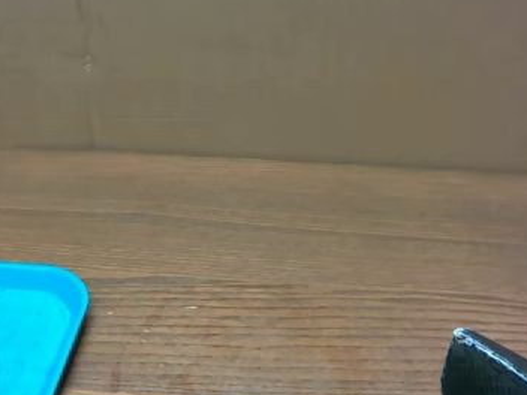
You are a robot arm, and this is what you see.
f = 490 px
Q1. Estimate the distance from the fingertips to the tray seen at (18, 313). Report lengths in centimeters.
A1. around 30.5 cm

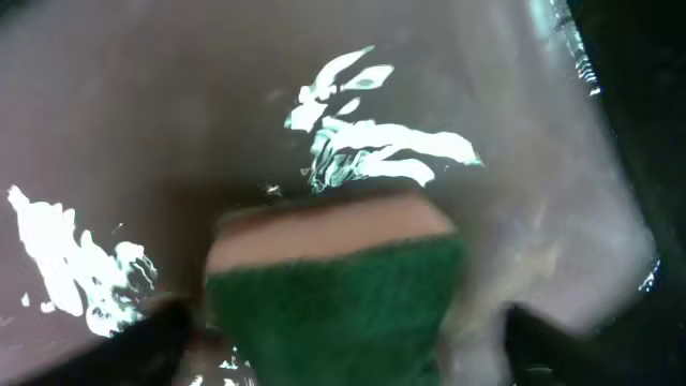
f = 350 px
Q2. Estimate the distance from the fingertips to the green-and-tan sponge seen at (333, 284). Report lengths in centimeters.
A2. around 2.8 cm

